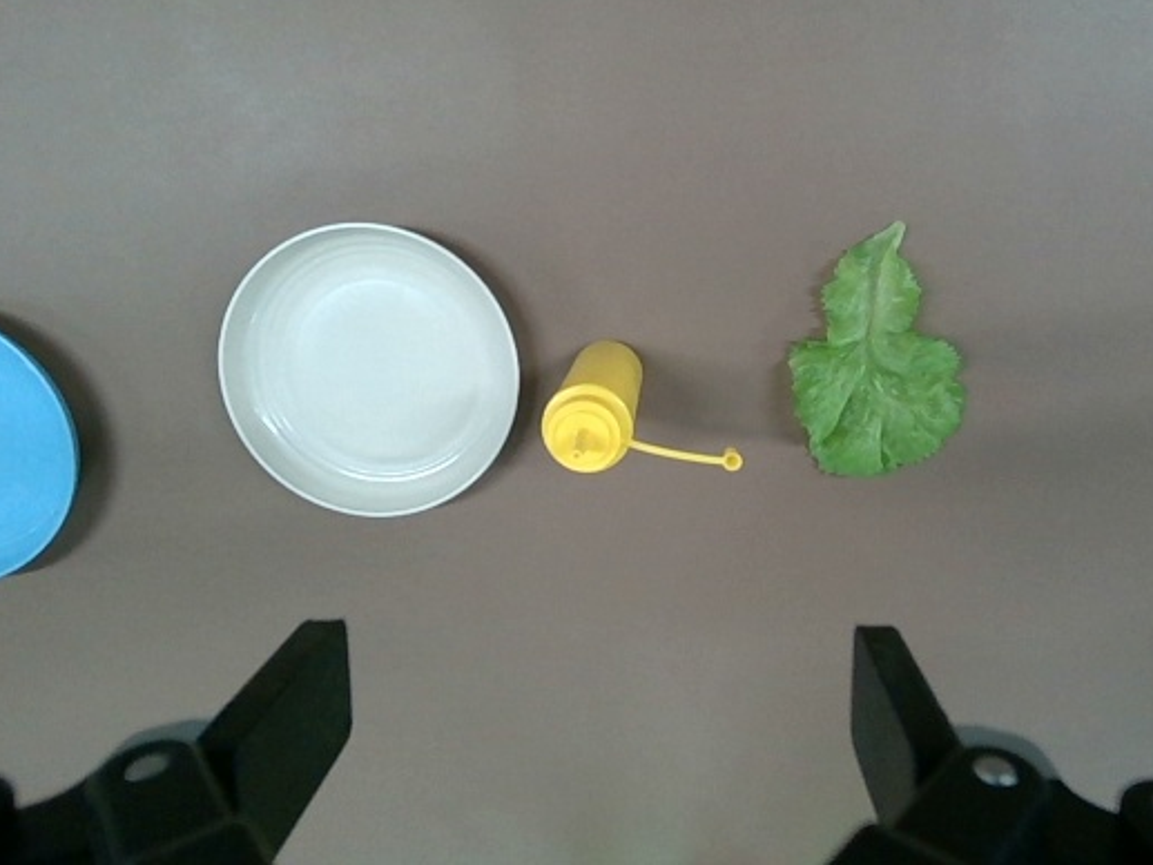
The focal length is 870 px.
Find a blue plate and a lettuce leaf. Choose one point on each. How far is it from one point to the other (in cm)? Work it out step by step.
Blue plate: at (14, 458), depth ≈ 58.4 cm
Lettuce leaf: at (879, 397), depth ≈ 57.3 cm
Gap across the image ≈ 58.9 cm
Depth gap = 58.4 - 57.3 = 1.1 cm
Straight-line distance = √(gap across the image² + depth gap²) = √(58.9² + 1.1²) = 58.9 cm
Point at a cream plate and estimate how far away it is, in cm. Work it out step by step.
Pixel: (371, 375)
Opposite edges: (219, 370), (518, 370)
Size in the image = 518 - 219 = 299 px
Physical size ≈ 19.7 cm
Distance from the camera = focal length × physical size / size in the image = 870 × 19.7 / 299 = 57.3 cm
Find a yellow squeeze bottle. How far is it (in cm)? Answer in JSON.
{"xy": [587, 424], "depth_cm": 43.6}
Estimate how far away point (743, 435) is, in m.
0.595
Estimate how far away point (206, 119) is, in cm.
56.1
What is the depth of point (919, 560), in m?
0.611
